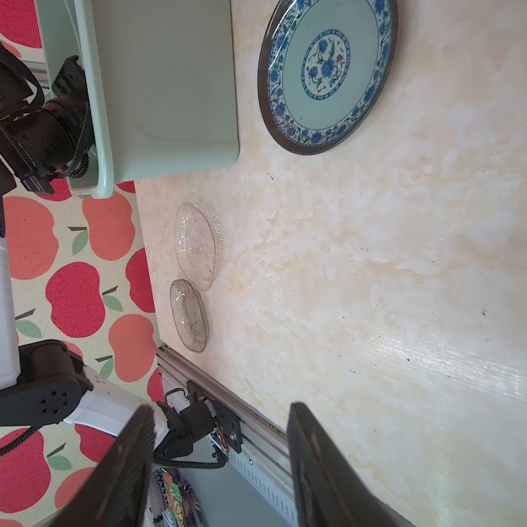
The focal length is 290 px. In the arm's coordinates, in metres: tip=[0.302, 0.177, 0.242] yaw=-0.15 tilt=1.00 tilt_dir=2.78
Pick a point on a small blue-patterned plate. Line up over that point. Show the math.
Small blue-patterned plate: at (330, 41)
Where the gripper would land: (475, 271)
Offset right in the picture ≈ -0.137 m
Offset up in the picture ≈ 0.172 m
Picture right, in the arm's axes = (cos(yaw), sin(yaw)) = (cos(-0.15), sin(-0.15)) = (0.989, -0.149)
Picture up, in the arm's axes = (-sin(yaw), cos(yaw)) = (0.149, 0.989)
Move = offset right · picture right + offset up · picture up = -0.137 · (0.989, -0.149) + 0.172 · (0.149, 0.989) = (-0.110, 0.191) m
Goal = tip + move = (0.302, 0.177) + (-0.110, 0.191) = (0.192, 0.368) m
Distance to move = √((-0.110)² + 0.191²) = 0.220 m
Lined up to begin with (within 0.02 m)? 0.220 ≥ 0.02, so no
